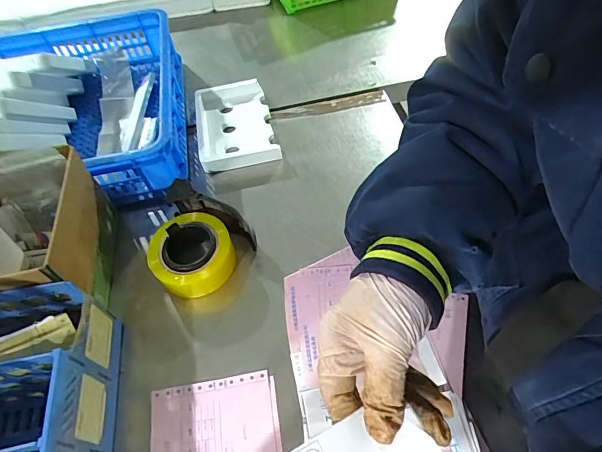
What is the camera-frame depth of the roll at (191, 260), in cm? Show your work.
Opposite edges: (145, 254), (236, 254)
True span across the view: about 12.4 cm
Span in the image = 236 - 145 = 91 px
Focal length: about 400 px
Distance = focal length * true span / span in the image = 400 * 12.4 / 91 = 54.5 cm
